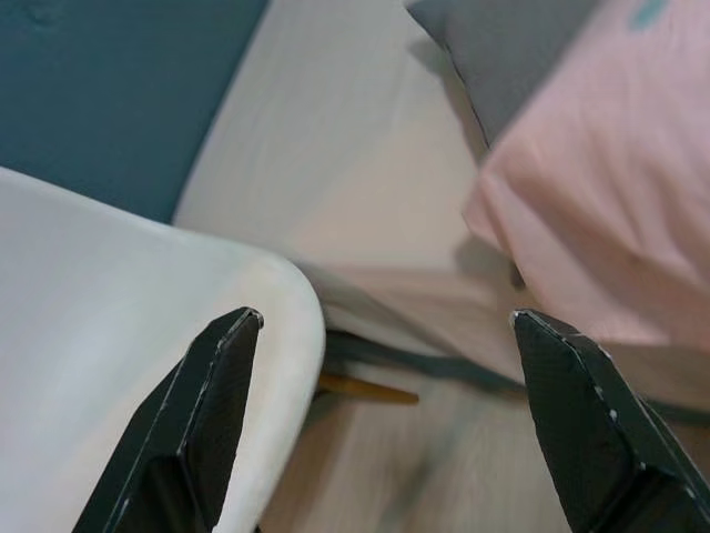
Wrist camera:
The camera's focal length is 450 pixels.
Of pixel (670,472) and pixel (356,247), the lower depth value goes to pixel (670,472).
Of pixel (580,77) and pixel (486,233), the more distant from the viewpoint is pixel (486,233).
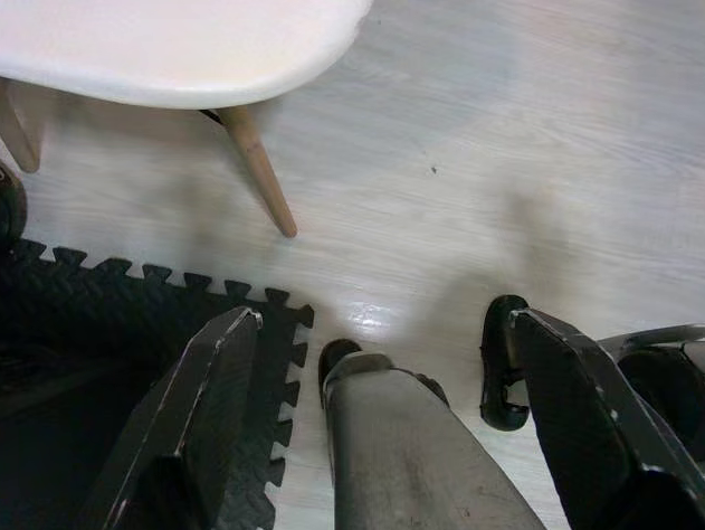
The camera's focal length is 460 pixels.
Of pixel (206,425) and pixel (383,103), the lower depth value goes to pixel (206,425).
